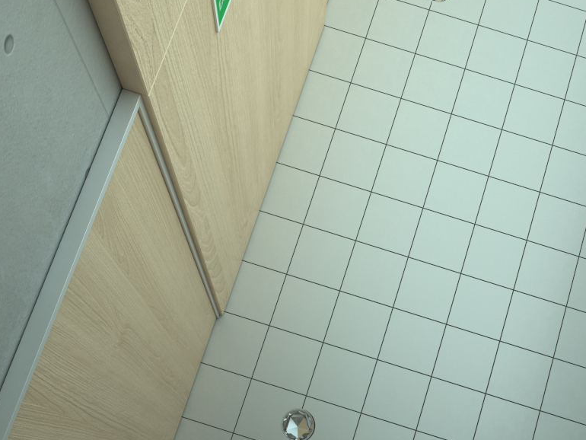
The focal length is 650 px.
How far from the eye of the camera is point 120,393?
2.28m

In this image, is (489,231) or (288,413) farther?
(489,231)

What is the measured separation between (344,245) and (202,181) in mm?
1501

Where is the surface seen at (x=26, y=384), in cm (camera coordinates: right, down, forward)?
(-64, 39, 152)

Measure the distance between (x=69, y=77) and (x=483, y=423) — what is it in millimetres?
2827

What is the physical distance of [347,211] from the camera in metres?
3.97

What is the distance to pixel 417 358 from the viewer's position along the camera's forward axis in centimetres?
360

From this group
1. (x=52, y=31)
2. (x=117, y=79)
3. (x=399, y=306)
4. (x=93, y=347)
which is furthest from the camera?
(x=399, y=306)

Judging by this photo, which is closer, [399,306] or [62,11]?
[62,11]

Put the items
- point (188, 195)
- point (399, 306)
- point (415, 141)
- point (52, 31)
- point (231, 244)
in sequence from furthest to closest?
point (415, 141)
point (399, 306)
point (231, 244)
point (188, 195)
point (52, 31)

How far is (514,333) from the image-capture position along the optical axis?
367 cm

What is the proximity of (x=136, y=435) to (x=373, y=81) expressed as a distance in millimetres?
2676

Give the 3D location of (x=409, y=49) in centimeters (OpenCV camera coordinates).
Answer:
(73, -102, 441)

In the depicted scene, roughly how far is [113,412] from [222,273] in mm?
1224

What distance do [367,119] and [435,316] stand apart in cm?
129

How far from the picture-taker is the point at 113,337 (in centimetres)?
208

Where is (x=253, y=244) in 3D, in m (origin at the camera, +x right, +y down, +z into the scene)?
(-0.23, 0.15, 3.87)

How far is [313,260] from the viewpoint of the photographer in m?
3.83

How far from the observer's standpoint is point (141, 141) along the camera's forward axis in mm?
1944

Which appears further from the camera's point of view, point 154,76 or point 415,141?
point 415,141

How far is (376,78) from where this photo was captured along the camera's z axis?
14.2ft

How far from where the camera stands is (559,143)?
13.7 ft

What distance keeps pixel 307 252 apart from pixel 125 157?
2.10m
